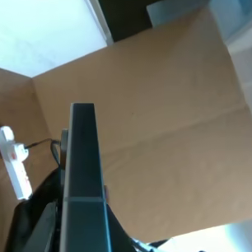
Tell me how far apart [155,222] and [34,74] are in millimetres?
792

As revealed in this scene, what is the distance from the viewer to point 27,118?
963 mm

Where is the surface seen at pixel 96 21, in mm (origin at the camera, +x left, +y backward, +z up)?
(88, -789, 311)

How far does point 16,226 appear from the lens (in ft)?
0.93

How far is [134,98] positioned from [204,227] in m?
0.57

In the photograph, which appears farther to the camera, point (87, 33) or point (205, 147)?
point (205, 147)

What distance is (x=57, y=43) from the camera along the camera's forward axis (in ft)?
2.74

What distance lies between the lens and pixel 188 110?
3.495ft

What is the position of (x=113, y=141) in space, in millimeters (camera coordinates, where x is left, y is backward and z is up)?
(56, -1112, -63)

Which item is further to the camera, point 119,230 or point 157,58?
point 157,58

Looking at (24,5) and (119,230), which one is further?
(24,5)

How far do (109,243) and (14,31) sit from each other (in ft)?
2.25

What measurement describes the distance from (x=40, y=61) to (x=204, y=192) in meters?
0.80

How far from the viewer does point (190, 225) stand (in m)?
1.09

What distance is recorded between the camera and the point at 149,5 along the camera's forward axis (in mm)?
1039

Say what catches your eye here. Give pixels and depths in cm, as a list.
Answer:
- phone (84, 152): 9.1 cm

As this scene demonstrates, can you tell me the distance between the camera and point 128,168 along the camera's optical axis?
3.638ft

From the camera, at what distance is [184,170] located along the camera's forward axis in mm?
1080
